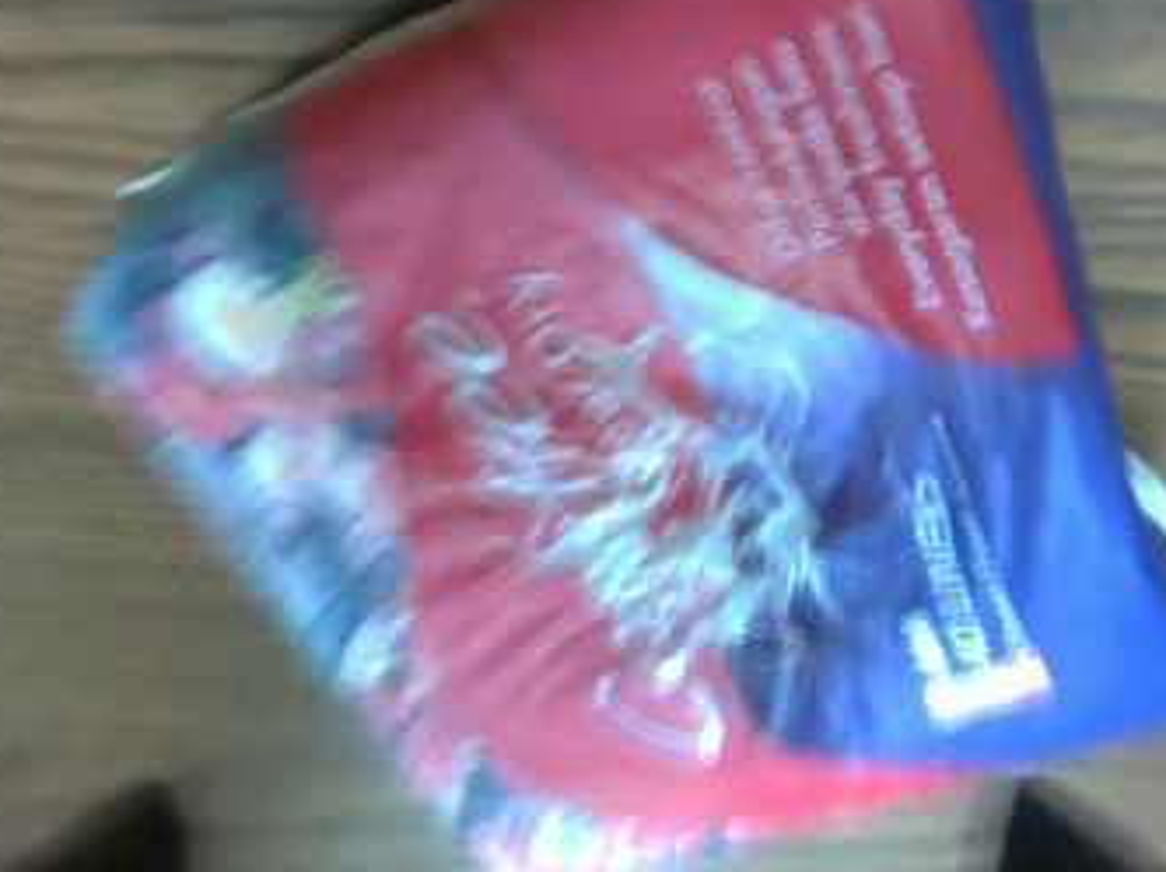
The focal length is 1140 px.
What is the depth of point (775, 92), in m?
0.117
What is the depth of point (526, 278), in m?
0.130
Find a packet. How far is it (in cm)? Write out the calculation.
Location: (590, 344)
Edge pixels: (194, 496), (1074, 237)
Size in the image = √((1074 − 194)² + (496 − 237)²) = 917 px
Physical size ≈ 11.3 cm
Depth = focal length × physical size / size in the image = 1140 × 11.3 / 917 = 14.0 cm
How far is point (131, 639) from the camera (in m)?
0.243
